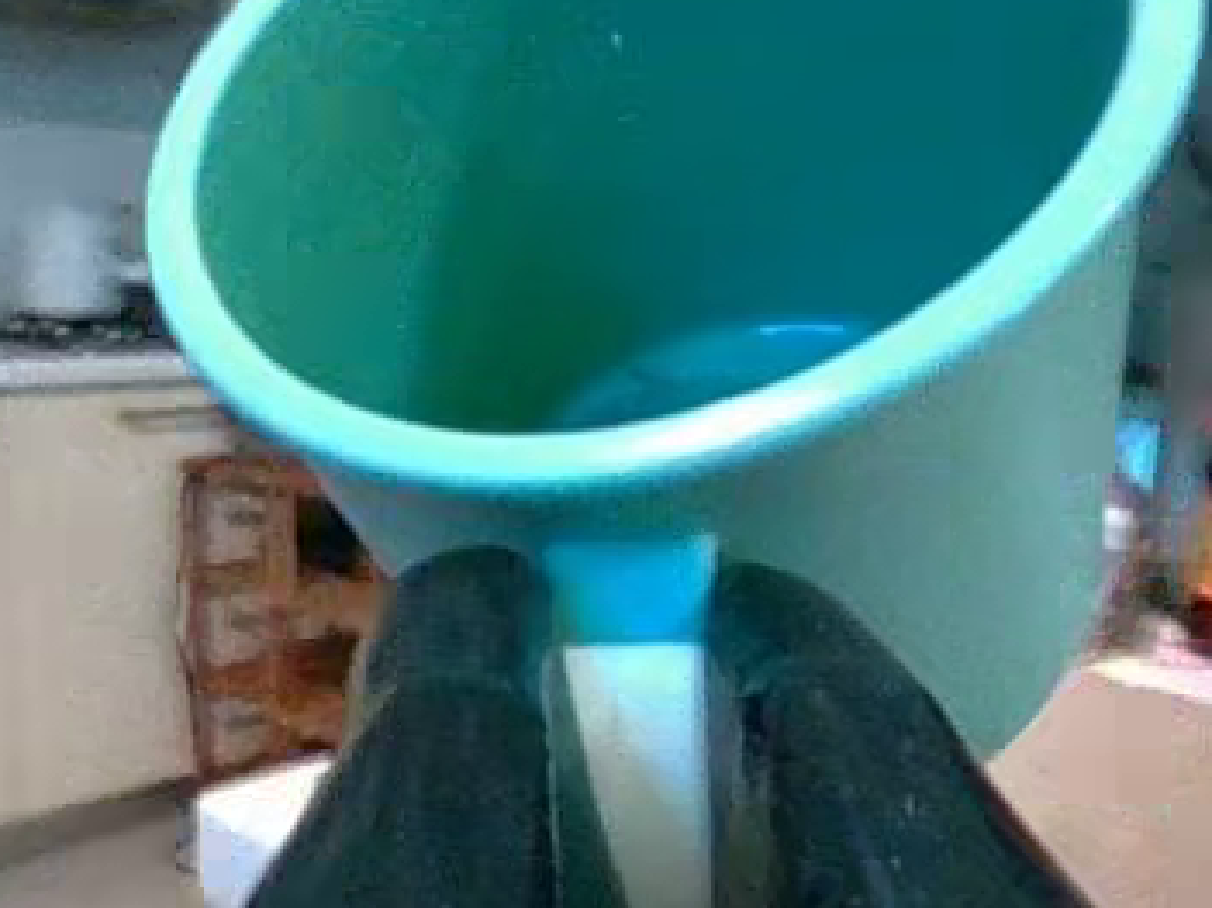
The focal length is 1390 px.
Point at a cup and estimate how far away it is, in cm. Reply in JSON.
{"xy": [650, 191], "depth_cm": 16.2}
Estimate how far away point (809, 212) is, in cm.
16.1
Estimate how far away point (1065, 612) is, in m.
0.124
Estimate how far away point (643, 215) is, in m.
0.164
